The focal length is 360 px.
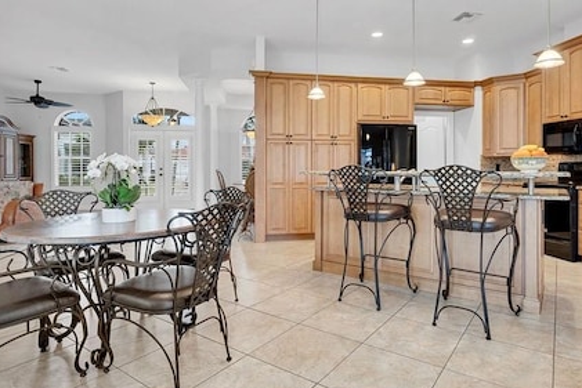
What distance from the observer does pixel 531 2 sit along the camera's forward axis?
3781 millimetres

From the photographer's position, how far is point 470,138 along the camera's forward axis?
19.0ft

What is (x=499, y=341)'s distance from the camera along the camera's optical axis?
88.1 inches

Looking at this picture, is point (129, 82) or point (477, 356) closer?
point (477, 356)

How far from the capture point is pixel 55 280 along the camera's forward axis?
7.00 feet

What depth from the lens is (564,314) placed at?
102 inches

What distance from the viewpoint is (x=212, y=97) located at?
7.30 metres

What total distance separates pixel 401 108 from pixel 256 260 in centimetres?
323

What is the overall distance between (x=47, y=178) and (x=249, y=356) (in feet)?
29.1

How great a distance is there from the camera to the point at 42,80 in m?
7.82

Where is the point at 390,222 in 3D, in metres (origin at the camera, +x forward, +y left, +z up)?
(3.33, -0.94, -0.26)

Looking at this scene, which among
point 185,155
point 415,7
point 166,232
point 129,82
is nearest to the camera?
point 166,232

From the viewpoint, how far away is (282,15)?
437cm

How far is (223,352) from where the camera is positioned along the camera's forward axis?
2264 millimetres

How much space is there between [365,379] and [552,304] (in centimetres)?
189

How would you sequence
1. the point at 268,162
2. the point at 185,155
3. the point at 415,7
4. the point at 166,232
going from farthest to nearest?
the point at 185,155, the point at 268,162, the point at 415,7, the point at 166,232

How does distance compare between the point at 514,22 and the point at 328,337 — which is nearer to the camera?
the point at 328,337

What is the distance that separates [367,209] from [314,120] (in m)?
2.70

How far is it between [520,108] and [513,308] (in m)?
3.56

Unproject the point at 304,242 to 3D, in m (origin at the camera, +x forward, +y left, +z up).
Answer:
(5.34, -0.22, -0.69)

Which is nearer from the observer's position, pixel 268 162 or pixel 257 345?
pixel 257 345

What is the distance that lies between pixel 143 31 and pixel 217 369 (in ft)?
15.3

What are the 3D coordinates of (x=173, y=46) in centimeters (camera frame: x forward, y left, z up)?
(564, 180, 231)
